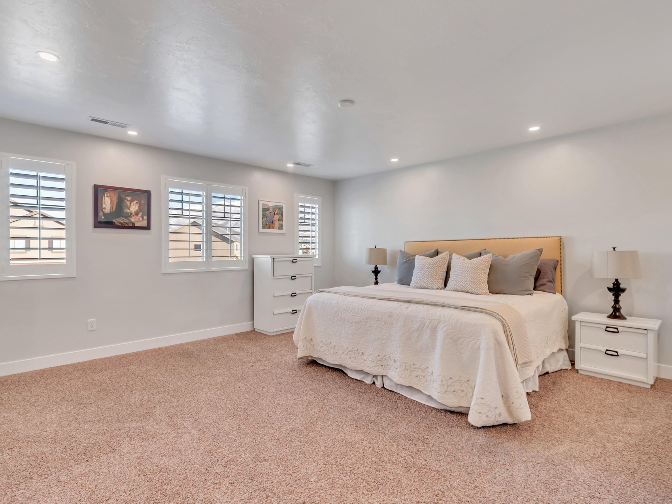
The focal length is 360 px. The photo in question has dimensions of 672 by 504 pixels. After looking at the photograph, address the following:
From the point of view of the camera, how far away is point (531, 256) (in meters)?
3.60

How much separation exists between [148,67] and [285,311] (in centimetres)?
319

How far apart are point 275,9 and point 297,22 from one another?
148 millimetres

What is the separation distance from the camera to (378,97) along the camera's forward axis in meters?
2.81

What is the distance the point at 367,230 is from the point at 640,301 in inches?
126

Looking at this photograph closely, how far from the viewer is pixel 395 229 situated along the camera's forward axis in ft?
17.0

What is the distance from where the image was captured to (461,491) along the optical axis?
65.3 inches

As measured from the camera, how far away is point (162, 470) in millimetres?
1764

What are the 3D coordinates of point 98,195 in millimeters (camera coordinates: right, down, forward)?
(-2387, -565, 3549)

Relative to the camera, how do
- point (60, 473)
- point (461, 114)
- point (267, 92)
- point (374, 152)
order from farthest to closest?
point (374, 152)
point (461, 114)
point (267, 92)
point (60, 473)

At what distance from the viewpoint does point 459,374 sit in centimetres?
237

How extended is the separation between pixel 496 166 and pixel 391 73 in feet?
7.56

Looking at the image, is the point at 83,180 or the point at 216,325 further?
the point at 216,325

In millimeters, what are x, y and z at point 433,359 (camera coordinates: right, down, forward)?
(662, 739, 2519)

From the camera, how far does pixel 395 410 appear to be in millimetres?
2484

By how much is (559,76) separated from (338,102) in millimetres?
1509

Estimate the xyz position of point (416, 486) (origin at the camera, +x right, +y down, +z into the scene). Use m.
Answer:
(0.37, 1.08, 1.69)

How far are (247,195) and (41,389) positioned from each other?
3000 millimetres

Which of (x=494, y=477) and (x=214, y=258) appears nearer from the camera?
(x=494, y=477)

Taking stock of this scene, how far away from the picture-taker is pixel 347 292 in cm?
340

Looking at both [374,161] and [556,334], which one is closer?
[556,334]

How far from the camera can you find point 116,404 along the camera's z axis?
8.23 feet

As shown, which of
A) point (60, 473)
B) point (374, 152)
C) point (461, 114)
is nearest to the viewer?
point (60, 473)
